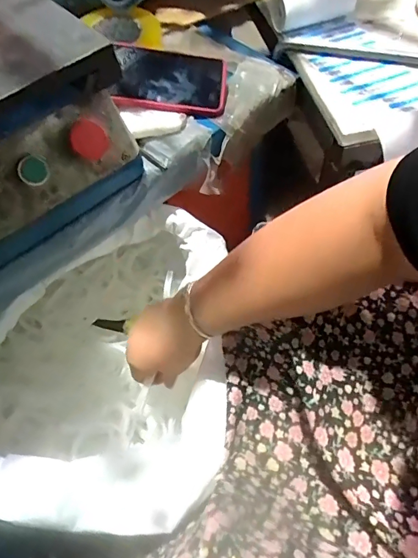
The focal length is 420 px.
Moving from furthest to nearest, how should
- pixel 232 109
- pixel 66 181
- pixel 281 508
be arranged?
pixel 232 109 > pixel 66 181 > pixel 281 508

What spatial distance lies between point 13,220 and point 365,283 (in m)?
0.343

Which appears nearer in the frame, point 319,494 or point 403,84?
point 319,494

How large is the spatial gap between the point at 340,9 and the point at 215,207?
340mm

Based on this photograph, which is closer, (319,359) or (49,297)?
(319,359)

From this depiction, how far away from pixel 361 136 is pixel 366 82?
0.098 m

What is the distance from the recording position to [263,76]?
0.581 meters

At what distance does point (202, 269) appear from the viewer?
0.565 meters

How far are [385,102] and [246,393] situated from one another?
15.49 inches

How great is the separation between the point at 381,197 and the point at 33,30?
0.360 meters

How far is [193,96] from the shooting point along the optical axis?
549mm

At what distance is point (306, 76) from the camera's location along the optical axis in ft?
1.860

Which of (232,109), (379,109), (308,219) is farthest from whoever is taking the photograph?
(232,109)

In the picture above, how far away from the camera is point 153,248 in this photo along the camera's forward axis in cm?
64.4

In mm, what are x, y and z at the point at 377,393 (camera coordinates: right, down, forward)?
(158, 108, 392)

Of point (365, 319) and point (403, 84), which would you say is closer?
point (365, 319)

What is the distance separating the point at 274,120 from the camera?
60.5 cm

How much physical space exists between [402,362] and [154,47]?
49.9cm

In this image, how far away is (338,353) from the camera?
0.393 meters

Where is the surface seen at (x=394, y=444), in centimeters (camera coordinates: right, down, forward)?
(17.1, 15.2, 38.5)

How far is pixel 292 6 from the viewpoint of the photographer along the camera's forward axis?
591mm

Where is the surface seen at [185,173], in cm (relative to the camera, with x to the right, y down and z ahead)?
(-3.1, -13.8, 55.0)

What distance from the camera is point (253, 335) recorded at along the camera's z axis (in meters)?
0.438
